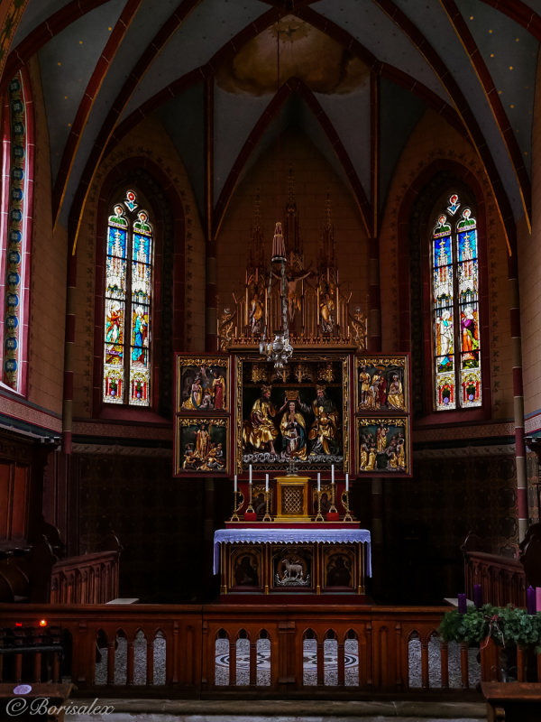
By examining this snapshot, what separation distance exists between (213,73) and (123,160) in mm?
2558

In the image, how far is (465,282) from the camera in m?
18.4

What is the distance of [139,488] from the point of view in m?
17.6

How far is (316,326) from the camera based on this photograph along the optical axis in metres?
15.6

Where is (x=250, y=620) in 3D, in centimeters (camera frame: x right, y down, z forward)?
(-19, 238, 809)

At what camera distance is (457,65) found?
16016 mm

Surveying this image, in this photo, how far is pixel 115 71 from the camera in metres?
16.1

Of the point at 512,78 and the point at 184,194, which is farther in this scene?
the point at 184,194

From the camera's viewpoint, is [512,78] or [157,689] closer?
[157,689]

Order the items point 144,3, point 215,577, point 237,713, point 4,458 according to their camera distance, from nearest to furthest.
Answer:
point 237,713 < point 4,458 < point 144,3 < point 215,577

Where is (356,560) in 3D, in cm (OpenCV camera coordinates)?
(139, 323, 1421)

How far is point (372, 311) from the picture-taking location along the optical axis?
19.1 metres

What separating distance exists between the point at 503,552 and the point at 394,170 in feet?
27.8

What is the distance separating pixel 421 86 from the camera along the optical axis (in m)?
17.2

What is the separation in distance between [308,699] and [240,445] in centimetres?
785

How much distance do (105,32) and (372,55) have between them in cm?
543

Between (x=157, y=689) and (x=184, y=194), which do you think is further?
(x=184, y=194)

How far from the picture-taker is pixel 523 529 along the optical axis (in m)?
15.9

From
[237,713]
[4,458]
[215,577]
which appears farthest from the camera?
[215,577]

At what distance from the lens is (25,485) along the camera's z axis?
13672 millimetres

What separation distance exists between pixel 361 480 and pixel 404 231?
17.9 feet

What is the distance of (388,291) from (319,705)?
12.5 metres

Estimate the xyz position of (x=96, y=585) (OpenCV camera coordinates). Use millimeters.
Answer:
(-2486, 3209, 12602)
